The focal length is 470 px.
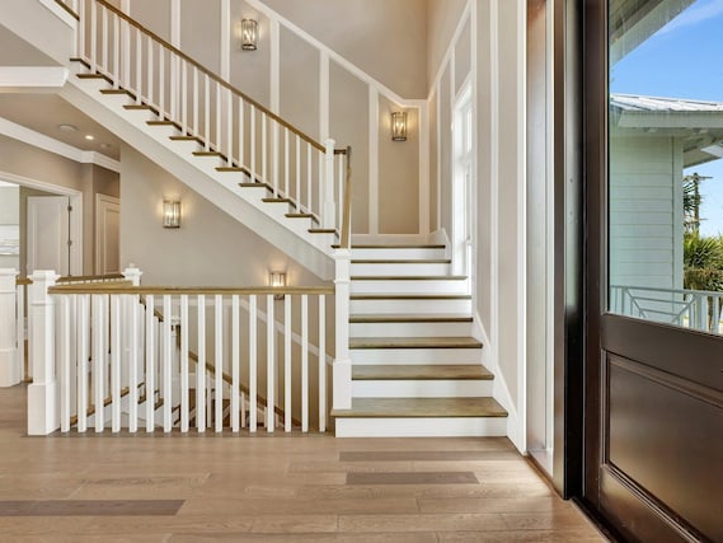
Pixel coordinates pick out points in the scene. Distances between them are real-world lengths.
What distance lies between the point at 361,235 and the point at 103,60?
3.37m

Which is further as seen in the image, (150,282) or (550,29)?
(150,282)

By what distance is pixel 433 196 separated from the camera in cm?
589

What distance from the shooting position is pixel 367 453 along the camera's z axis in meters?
2.67

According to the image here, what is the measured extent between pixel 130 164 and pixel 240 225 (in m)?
1.65

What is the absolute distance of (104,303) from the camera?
305cm

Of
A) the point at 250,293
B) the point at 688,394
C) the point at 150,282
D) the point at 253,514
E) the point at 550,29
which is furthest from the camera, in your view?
the point at 150,282

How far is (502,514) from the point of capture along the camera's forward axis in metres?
2.04

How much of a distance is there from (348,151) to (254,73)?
95.6 inches

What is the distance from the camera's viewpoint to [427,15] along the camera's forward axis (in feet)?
20.8

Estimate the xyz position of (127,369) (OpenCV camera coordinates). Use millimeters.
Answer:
(-2141, 896, 4308)

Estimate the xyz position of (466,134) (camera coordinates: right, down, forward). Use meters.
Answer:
(1.01, -1.31, 4.47)

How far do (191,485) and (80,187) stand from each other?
22.6 ft

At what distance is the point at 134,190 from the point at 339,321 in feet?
14.8

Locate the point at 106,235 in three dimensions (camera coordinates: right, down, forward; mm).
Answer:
(-4367, -608, 8046)

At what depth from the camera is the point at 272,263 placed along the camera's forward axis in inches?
244

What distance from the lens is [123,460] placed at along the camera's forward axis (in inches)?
101

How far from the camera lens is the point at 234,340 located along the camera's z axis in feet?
10.1

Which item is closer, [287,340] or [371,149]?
[287,340]

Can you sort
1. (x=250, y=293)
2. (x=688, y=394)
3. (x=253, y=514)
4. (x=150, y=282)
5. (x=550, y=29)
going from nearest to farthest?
(x=688, y=394) < (x=253, y=514) < (x=550, y=29) < (x=250, y=293) < (x=150, y=282)

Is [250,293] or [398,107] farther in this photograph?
[398,107]

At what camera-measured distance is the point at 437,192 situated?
5607mm

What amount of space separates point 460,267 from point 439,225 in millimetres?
999
